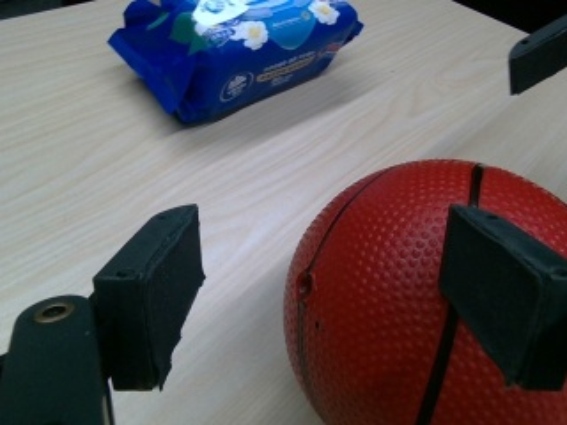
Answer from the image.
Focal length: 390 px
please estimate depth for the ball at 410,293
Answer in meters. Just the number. 0.110
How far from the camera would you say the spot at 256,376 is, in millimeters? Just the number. 196
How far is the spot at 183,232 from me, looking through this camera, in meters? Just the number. 0.089
